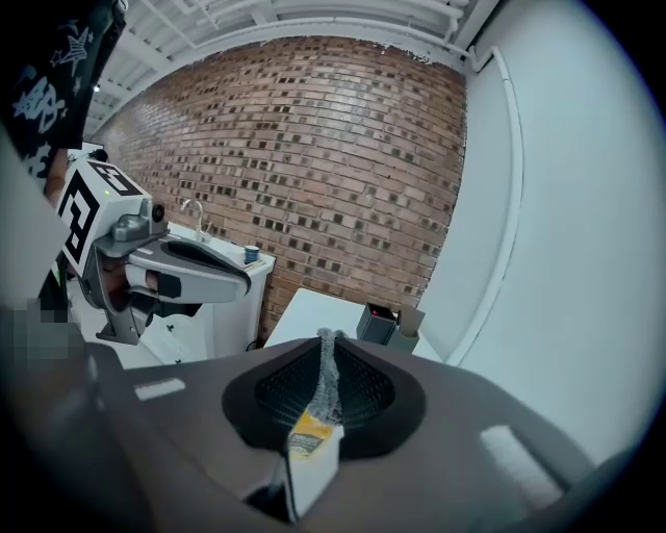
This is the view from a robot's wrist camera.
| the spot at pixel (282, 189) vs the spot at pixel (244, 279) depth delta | 604 millimeters |
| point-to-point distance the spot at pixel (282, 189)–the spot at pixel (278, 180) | 56 millimeters |
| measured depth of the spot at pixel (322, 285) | 811 millimeters |
